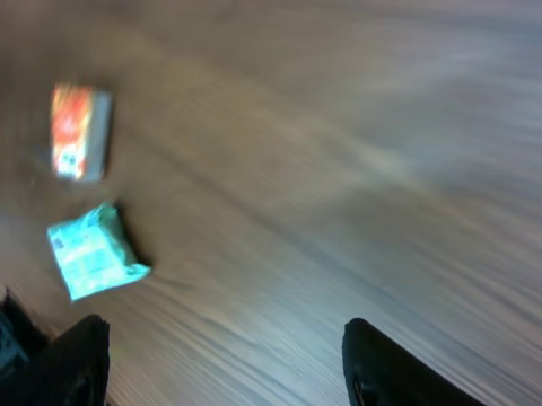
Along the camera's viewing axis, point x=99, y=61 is 30.7 cm out.
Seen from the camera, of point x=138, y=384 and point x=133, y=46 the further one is point x=138, y=384.
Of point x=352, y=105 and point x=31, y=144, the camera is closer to point x=352, y=105.
